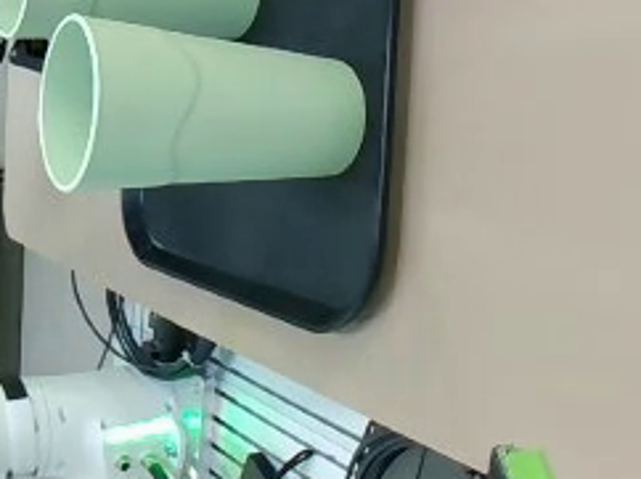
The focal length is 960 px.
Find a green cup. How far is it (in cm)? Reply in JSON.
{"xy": [147, 107], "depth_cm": 44.2}
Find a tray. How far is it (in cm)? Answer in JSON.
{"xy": [292, 250], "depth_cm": 57.4}
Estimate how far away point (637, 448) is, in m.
0.347
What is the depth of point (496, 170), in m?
0.424
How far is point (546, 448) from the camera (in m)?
0.391
